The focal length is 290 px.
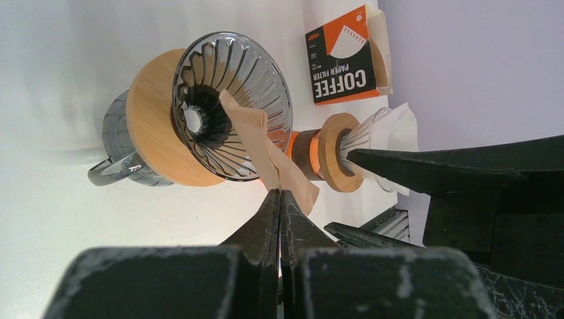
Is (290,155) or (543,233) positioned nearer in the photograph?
(543,233)

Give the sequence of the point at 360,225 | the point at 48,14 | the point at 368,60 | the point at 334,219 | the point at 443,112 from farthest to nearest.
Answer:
the point at 443,112 → the point at 360,225 → the point at 334,219 → the point at 368,60 → the point at 48,14

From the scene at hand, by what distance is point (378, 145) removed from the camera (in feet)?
0.933

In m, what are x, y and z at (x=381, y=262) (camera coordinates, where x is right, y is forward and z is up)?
(0.011, 0.033, -0.012)

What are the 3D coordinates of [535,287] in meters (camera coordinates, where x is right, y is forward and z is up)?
(0.111, 0.125, -0.056)

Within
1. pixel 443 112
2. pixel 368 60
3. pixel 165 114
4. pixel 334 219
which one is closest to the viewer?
pixel 165 114

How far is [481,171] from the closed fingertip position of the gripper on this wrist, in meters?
0.113

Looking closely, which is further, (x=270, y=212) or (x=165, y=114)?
(x=165, y=114)

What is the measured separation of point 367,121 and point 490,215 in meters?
0.162

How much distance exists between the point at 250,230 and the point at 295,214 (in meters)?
0.022

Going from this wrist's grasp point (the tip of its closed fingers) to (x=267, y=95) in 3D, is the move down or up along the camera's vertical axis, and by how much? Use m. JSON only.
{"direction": "up", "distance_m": 0.076}

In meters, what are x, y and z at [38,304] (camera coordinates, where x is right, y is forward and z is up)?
(-0.213, 0.246, -0.125)

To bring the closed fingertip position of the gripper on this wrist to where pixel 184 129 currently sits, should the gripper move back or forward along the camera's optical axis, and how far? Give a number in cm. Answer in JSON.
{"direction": "forward", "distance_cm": 3.5}

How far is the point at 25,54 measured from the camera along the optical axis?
9.68 inches

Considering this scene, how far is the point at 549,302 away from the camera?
0.119 meters

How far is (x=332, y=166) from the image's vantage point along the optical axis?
13.14 inches

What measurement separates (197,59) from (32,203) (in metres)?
0.198

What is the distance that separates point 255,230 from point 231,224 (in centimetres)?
32.1

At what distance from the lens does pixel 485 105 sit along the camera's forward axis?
0.688 metres

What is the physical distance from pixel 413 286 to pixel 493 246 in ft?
0.559

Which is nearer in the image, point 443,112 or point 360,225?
point 360,225

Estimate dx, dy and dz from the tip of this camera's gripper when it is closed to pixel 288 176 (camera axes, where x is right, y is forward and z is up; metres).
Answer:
(0.004, 0.004, 0.009)

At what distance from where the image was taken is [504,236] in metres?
0.158

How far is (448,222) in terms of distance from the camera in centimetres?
19.1

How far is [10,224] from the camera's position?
23.6 cm

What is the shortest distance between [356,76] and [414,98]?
41.1 cm

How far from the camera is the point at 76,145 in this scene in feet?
0.885
